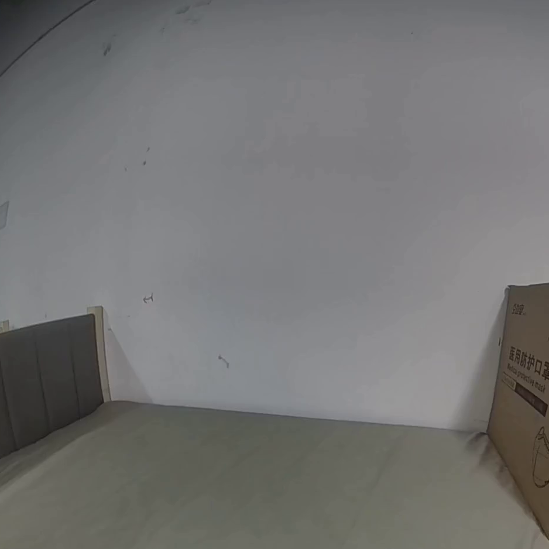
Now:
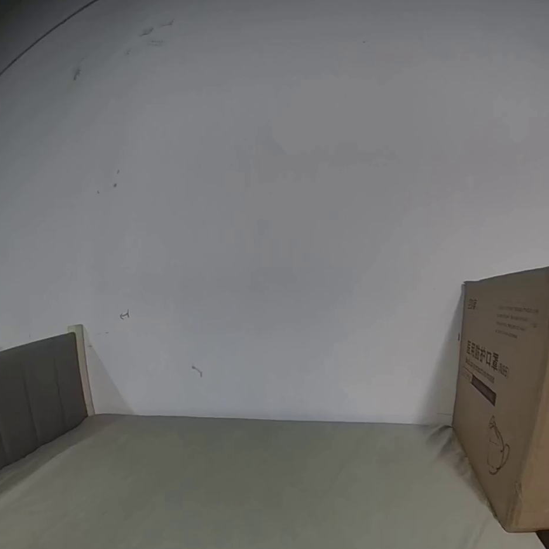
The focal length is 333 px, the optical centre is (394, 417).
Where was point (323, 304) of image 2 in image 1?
[363, 299]
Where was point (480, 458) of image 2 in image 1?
[524, 469]
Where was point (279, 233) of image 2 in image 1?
[319, 222]
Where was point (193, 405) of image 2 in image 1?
[217, 398]
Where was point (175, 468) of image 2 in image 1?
[200, 465]
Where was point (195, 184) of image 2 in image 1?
[231, 166]
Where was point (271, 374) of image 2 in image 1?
[302, 369]
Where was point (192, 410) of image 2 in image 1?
[216, 402]
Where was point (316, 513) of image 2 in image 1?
[359, 522]
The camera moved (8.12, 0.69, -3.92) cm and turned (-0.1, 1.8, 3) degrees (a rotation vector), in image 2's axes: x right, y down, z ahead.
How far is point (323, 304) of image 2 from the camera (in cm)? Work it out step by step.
Match in image 1: (363, 299)
Lens distortion: too large to triangulate
Depth ≈ 102.1 cm
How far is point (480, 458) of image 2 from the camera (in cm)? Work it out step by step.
Match in image 1: (524, 469)
Lens distortion: too large to triangulate
Depth ≈ 81.7 cm
